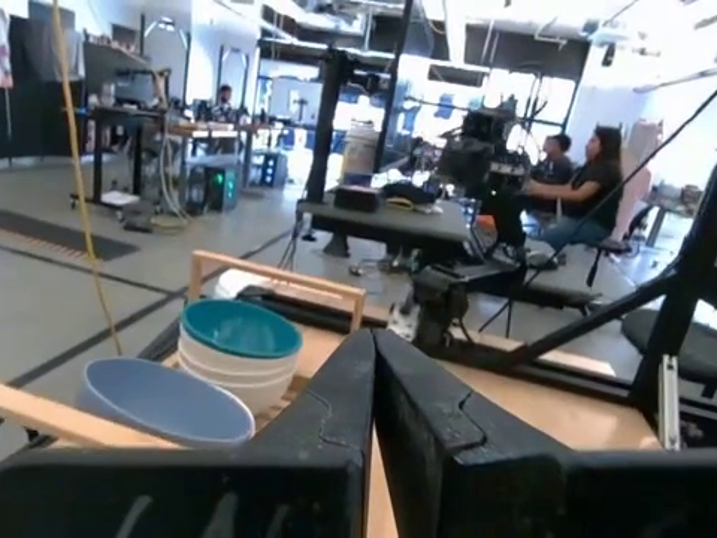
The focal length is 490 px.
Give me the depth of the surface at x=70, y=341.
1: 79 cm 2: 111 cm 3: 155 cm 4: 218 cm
4
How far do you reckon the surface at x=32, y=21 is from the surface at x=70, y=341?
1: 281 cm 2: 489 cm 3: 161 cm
2
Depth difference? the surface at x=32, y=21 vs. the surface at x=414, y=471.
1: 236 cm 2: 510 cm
2
